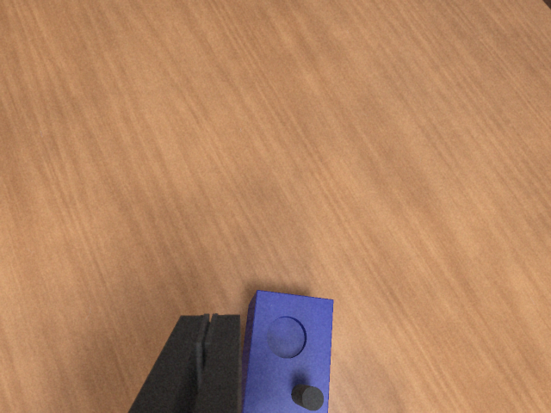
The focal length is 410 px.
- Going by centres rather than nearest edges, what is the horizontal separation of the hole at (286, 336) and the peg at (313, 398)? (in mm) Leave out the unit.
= 28
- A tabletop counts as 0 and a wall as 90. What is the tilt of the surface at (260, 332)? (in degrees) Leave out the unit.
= 0
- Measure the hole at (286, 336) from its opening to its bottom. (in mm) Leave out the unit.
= 6
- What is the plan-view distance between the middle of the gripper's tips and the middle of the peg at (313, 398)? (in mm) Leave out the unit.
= 48
